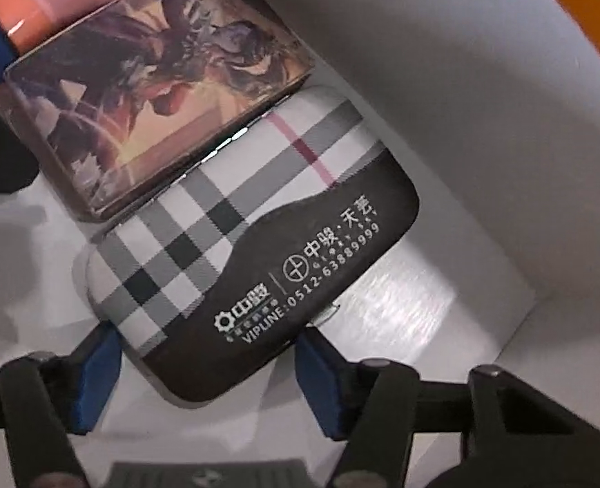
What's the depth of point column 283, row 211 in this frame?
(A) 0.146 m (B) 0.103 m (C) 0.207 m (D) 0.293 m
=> (A)
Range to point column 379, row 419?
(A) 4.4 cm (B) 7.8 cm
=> (B)
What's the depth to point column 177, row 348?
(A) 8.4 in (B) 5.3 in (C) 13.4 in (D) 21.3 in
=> (B)
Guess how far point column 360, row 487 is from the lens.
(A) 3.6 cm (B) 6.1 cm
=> (B)
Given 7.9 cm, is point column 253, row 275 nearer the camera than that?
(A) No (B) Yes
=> (A)
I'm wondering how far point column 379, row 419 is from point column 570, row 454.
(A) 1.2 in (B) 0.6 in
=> (A)
